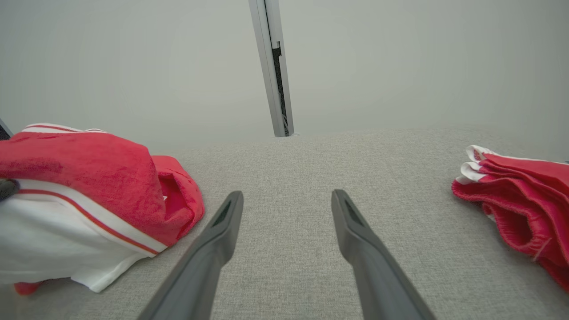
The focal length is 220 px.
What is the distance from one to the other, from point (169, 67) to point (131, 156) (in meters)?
0.52

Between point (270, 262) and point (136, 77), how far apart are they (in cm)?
67.5

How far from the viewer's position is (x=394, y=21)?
0.51 m

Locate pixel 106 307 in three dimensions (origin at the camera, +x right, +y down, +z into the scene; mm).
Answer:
(-138, 116, 169)

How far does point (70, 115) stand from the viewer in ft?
2.28

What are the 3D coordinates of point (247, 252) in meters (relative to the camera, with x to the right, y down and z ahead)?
(-0.030, 0.080, 0.192)

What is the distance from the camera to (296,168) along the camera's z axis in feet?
0.97

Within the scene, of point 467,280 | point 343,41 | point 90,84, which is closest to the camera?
point 467,280

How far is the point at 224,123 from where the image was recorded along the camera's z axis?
67.9 centimetres

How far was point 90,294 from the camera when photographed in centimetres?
18.0

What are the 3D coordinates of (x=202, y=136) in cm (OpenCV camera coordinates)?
(-25.4, -7.6, 70.7)

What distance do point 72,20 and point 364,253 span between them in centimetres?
83.9

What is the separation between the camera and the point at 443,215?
203 millimetres

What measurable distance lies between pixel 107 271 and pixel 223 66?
1.742ft

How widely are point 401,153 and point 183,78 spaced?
57.8 centimetres

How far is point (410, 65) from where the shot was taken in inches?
21.71

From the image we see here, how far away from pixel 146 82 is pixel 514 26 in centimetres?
94.3

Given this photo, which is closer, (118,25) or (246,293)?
(246,293)

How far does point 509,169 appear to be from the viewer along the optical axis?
0.16 m

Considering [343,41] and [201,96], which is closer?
[343,41]

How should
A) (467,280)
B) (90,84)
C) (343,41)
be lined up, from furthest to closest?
(90,84)
(343,41)
(467,280)

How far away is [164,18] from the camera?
0.54 metres

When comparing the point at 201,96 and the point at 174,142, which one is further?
the point at 174,142
